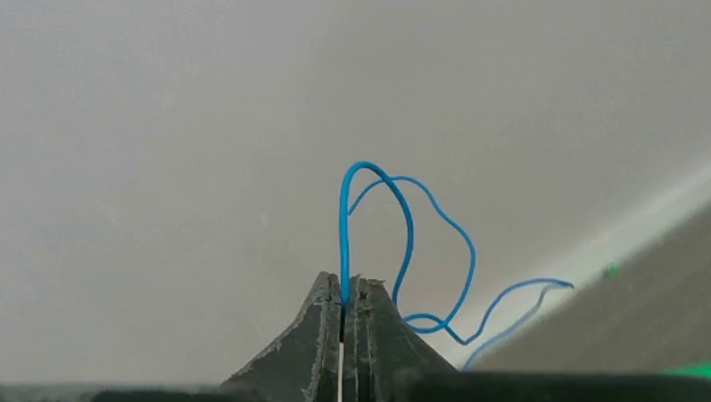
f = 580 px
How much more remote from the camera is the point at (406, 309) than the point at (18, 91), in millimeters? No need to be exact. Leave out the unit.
216

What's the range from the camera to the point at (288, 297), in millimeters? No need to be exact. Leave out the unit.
410

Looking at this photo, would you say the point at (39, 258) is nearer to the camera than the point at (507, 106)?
Yes

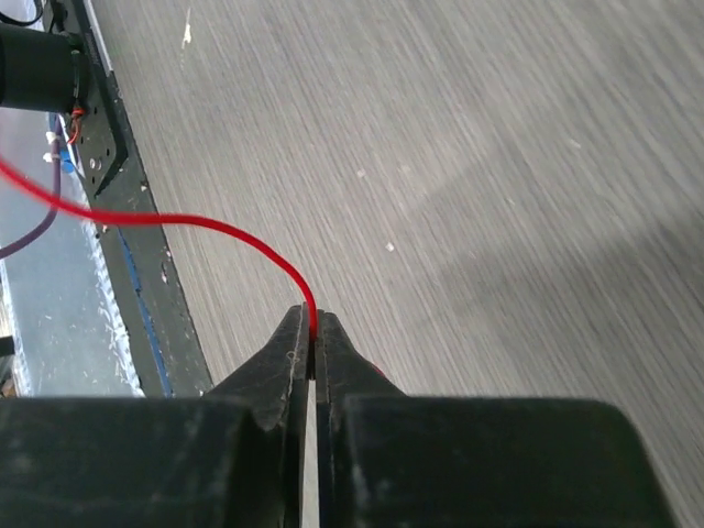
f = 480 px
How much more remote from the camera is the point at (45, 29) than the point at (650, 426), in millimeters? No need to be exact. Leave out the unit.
279

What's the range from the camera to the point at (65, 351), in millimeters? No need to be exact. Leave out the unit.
504

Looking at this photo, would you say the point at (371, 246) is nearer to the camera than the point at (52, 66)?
Yes

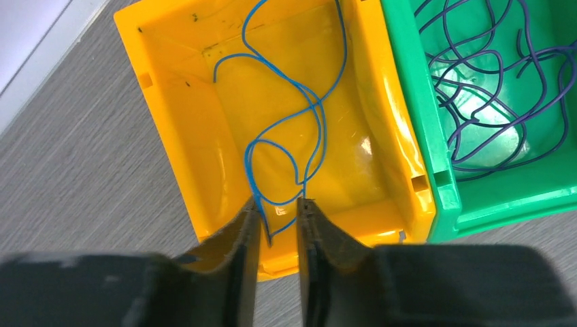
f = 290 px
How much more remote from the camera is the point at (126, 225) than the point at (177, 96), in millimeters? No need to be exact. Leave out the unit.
96

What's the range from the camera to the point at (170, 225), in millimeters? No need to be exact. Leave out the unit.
250

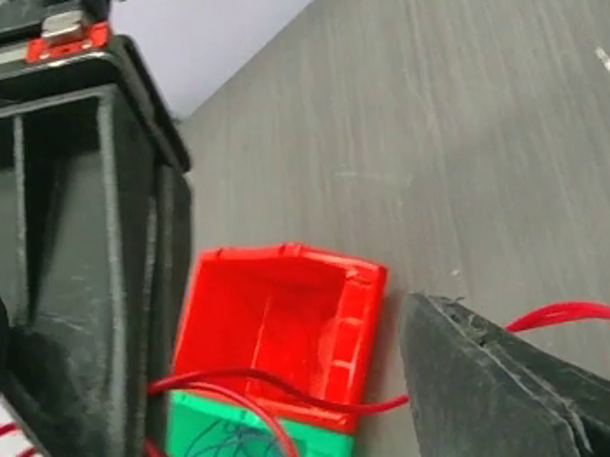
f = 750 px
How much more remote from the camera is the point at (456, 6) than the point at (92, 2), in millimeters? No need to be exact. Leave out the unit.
405

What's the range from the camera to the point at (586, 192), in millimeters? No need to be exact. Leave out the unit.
470

